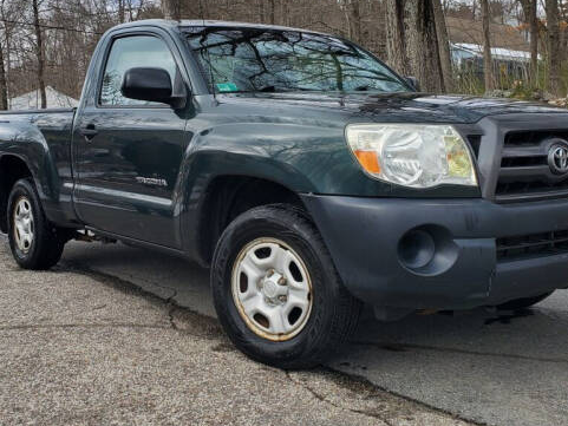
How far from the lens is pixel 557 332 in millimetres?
3829

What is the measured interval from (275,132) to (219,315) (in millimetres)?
964

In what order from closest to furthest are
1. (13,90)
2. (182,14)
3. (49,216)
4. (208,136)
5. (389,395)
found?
(389,395) → (208,136) → (49,216) → (182,14) → (13,90)

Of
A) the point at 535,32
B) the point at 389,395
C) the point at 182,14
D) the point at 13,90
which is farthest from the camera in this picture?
the point at 13,90

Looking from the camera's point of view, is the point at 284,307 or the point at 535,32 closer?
the point at 284,307

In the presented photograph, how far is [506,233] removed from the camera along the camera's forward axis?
280 cm

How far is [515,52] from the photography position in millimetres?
46956

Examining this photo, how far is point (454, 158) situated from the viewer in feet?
9.27

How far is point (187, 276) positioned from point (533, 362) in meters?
2.64

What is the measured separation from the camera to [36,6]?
3193 cm

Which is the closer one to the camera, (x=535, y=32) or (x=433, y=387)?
(x=433, y=387)

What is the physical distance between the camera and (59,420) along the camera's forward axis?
2.55m

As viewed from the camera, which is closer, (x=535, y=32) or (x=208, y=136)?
(x=208, y=136)

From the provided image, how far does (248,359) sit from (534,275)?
1345mm

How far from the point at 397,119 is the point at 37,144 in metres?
3.21

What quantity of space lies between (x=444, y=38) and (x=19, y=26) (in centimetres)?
2197

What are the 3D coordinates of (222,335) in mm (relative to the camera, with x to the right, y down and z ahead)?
(-338, 665, 3695)

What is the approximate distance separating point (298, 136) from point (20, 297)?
2.50 meters

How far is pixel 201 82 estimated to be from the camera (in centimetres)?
372

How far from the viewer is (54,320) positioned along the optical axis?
390 centimetres

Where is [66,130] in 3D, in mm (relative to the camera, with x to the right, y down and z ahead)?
(-1568, -595, 4718)

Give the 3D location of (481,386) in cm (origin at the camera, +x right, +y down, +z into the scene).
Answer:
(84, 74, 303)

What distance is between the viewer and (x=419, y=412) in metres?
2.76
